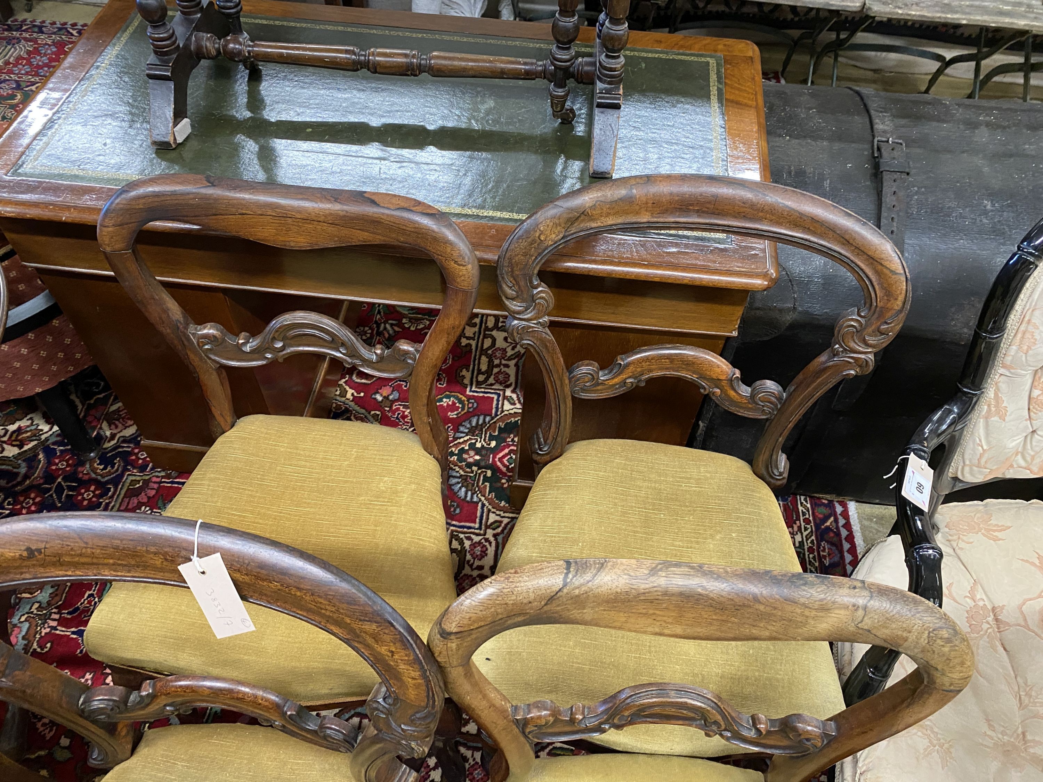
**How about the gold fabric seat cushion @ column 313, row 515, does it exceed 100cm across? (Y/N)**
N

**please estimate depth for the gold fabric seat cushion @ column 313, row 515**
The depth is 48.4in.

